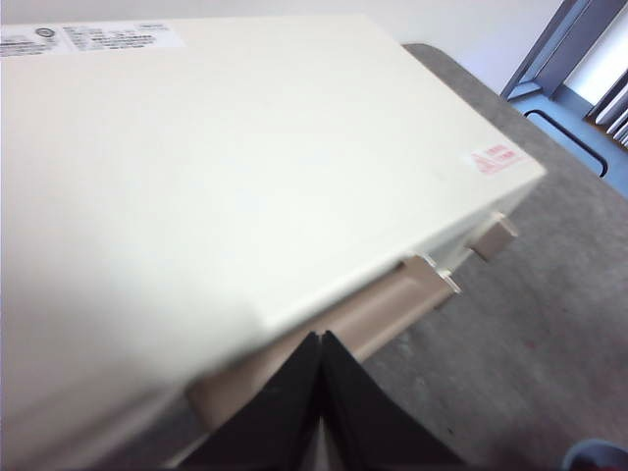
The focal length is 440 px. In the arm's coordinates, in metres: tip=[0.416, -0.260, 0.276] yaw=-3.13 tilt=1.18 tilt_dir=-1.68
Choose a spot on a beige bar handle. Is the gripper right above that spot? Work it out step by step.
Beige bar handle: at (368, 312)
Going straight down, the gripper lands at: (294, 404)
Offset right in the image ≈ 0.035 m
Offset up in the image ≈ 0.053 m
Image right, in the arm's axes = (cos(yaw), sin(yaw)) = (cos(-3.13), sin(-3.13)) = (-1.000, -0.012)
Image up, in the arm's axes = (-sin(yaw), cos(yaw)) = (0.012, -1.000)
Move = offset right * image right + offset up * image up = 0.035 * (-1.000, -0.012) + 0.053 * (0.012, -1.000) = (-0.034, -0.053) m
Target = tip + move = (0.416, -0.260) + (-0.034, -0.053) = (0.382, -0.313) m
Distance to move = sqrt((-0.034)^2 + (-0.053)^2) = 0.063 m
Lined up (within 0.02 m)? 0.063 >= 0.02, so no
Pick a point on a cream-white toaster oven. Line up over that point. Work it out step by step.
Cream-white toaster oven: at (227, 167)
Going straight down, the gripper lands at: (294, 404)
Offset right in the image ≈ -0.039 m
Offset up in the image ≈ 0.105 m
Image right, in the arm's axes = (cos(yaw), sin(yaw)) = (cos(-3.13), sin(-3.13)) = (-1.000, -0.012)
Image up, in the arm's axes = (-sin(yaw), cos(yaw)) = (0.012, -1.000)
Move = offset right * image right + offset up * image up = -0.039 * (-1.000, -0.012) + 0.105 * (0.012, -1.000) = (0.040, -0.105) m
Target = tip + move = (0.416, -0.260) + (0.040, -0.105) = (0.456, -0.365) m
Distance to move = sqrt(0.040^2 + (-0.105)^2) = 0.112 m
Lined up already (within 0.02 m)? 0.112 >= 0.02, so no
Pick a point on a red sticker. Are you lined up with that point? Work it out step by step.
Red sticker: at (493, 158)
Going straight down, the gripper lands at: (294, 404)
Offset right in the image ≈ 0.125 m
Offset up in the image ≈ 0.180 m
Image right, in the arm's axes = (cos(yaw), sin(yaw)) = (cos(-3.13), sin(-3.13)) = (-1.000, -0.012)
Image up, in the arm's axes = (-sin(yaw), cos(yaw)) = (0.012, -1.000)
Move = offset right * image right + offset up * image up = 0.125 * (-1.000, -0.012) + 0.180 * (0.012, -1.000) = (-0.123, -0.181) m
Target = tip + move = (0.416, -0.260) + (-0.123, -0.181) = (0.293, -0.441) m
Distance to move = sqrt((-0.123)^2 + (-0.181)^2) = 0.219 m
Lined up (within 0.02 m)? 0.219 >= 0.02, so no
